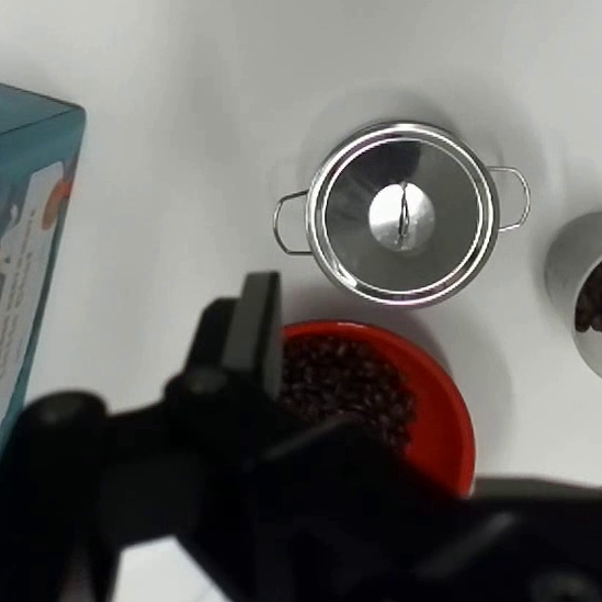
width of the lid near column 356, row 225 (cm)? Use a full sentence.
The true width of the lid near column 356, row 225 is 9.6 centimetres.

